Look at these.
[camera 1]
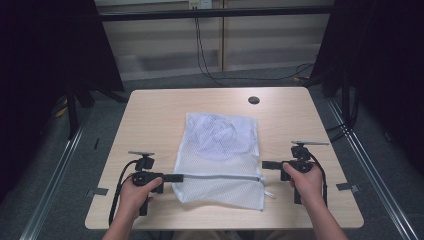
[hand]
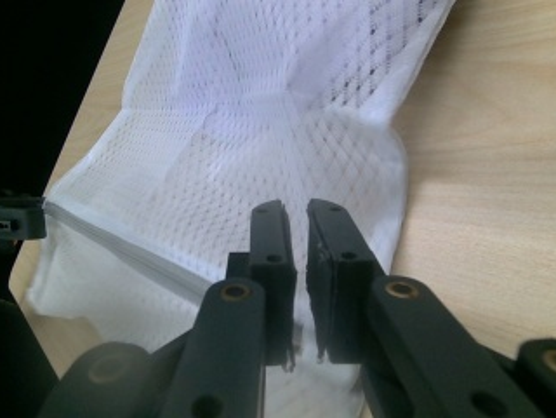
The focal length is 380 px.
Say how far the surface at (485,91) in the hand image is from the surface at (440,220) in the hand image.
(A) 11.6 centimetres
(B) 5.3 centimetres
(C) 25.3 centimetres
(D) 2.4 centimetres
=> B
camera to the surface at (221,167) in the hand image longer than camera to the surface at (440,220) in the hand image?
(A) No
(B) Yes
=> B
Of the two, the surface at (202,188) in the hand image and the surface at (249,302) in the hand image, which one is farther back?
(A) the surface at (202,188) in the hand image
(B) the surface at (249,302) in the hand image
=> A
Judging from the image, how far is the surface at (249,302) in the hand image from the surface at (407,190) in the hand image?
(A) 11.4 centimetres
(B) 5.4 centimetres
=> A
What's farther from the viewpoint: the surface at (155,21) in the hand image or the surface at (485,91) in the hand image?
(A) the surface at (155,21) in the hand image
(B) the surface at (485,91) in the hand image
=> A
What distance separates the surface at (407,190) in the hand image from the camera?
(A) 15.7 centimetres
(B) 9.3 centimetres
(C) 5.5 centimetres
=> A
